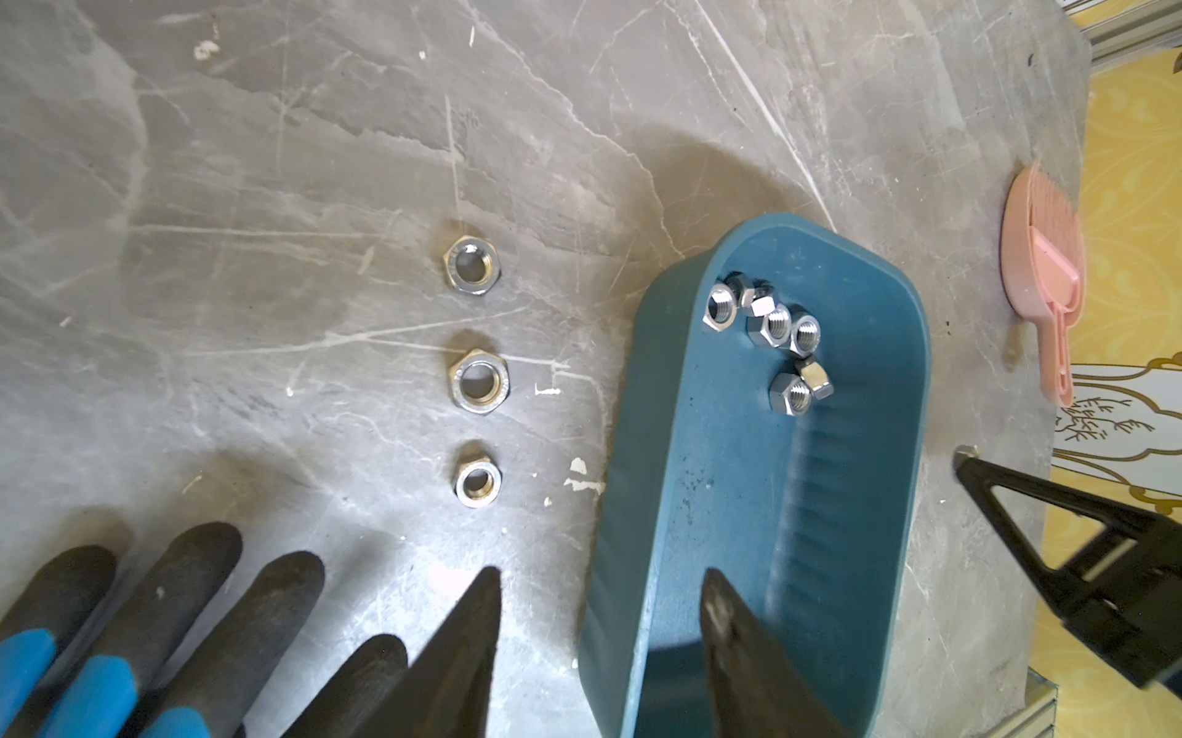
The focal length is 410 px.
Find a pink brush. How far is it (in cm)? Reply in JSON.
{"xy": [1044, 265], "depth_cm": 38.7}
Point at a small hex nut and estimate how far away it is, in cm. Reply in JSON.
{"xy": [810, 370], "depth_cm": 25.0}
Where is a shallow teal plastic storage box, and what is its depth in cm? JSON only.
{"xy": [765, 495], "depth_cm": 26.0}
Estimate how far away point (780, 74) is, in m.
0.25
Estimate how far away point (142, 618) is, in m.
0.11
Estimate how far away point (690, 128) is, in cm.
22.4
